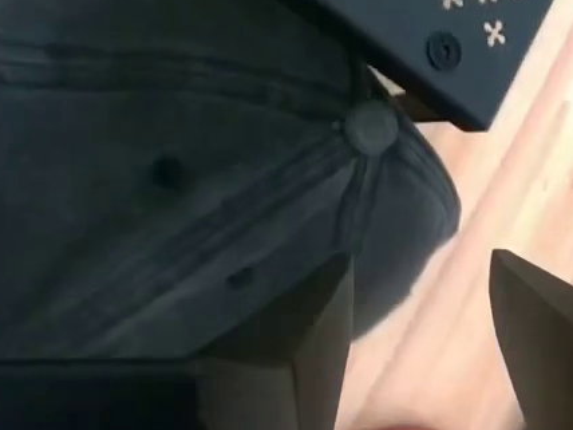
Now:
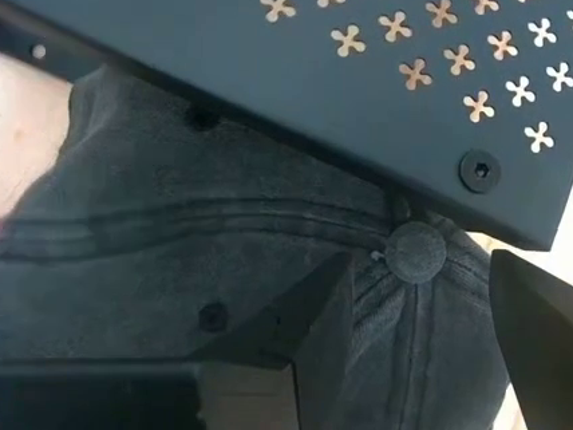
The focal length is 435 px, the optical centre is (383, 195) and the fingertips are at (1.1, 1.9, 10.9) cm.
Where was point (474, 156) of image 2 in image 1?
[441, 37]
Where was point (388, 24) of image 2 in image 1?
out of view
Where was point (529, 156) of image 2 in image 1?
[485, 47]
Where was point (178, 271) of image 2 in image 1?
[135, 120]
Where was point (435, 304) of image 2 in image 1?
[380, 178]
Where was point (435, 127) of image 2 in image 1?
[412, 6]
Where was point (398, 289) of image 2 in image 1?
[351, 159]
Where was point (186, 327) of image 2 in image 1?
[138, 180]
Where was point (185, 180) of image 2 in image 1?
[157, 28]
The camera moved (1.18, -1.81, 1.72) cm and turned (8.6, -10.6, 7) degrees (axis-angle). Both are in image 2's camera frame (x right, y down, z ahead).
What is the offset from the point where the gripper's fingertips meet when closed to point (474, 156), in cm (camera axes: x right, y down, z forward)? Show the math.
Match in image 1: (441, 37)
Lens distortion: small
Without the rotation = (441, 37) rotated by (-8.6, 10.6, -7) degrees = (505, 92)
Shift in y = 92 - 156 = -64 px
Pixels from centre = 92 - 195 = -103 px
Depth = (focal length × move down - pixels from centre × move ahead) / shift = (435 × (-1.81) - (-103) × 1.72) / (-64) = (-787.35 - (-177.16)) / (-64) = -610.19 / (-64) = 9.5 cm
Right of the camera = (x - centre x) × depth / focal length = (474 - 383) × 9.5 / 435 = 2.0 cm
Down from the camera = (y - centre y) × depth / focal length = (156 - 195) × 9.5 / 435 = -0.9 cm
Offset = (right, down, depth) - fingertips = (2.0, -0.9, 9.5) - (1.1, 1.9, 10.9) = (0.9, -2.8, -1.4) cm
Would closing now pinch that exact spot? no
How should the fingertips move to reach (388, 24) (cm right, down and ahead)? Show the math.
Match in image 1: out of view, so can't triangulate
Estimated depth ≈ 9.4 cm
Right of the camera = (x - centre x) × depth / focal length = (388 - 383) × 9.4 / 435 = 0.1 cm
Down from the camera = (y - centre y) × depth / focal length = (24 - 195) × 9.4 / 435 = -3.7 cm
Offset = (right, down, depth) - fingertips = (0.1, -3.7, 9.4) - (1.1, 1.9, 10.9) = (-1.0, -5.6, -1.5) cm
Would closing now pinch that exact spot? no
